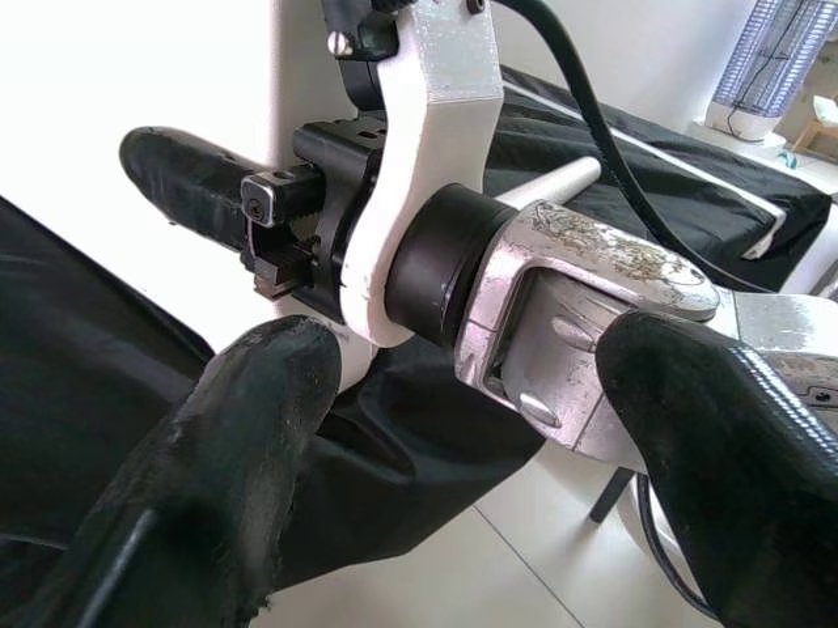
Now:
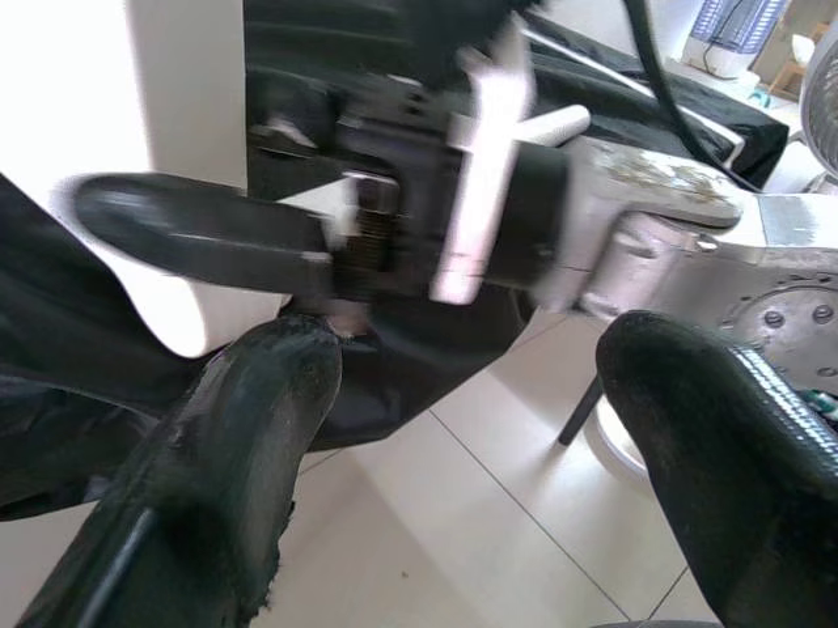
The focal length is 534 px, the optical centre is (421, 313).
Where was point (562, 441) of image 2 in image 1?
[594, 518]
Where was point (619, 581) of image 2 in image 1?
out of view
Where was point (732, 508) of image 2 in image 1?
on the gripper
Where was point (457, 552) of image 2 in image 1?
out of view
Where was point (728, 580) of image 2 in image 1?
on the gripper
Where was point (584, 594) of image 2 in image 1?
out of view
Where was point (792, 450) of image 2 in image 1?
on the gripper
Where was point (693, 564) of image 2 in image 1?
on the gripper
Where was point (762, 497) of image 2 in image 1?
on the gripper
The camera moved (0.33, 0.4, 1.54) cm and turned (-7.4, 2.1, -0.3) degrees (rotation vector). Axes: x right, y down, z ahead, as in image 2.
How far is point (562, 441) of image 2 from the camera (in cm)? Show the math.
Match in image 1: (594, 518)
Lens distortion: small
Corrected for the turn = (594, 518) rotated by (7.4, -2.1, 0.3) degrees = (565, 441)
Shift in x = 565 − 562 = 3 px, too small to triangulate
Depth by eye ≈ 99.0 cm
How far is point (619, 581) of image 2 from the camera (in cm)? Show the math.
Match in image 1: out of view, so can't triangulate
Depth by eye ≈ 84.2 cm
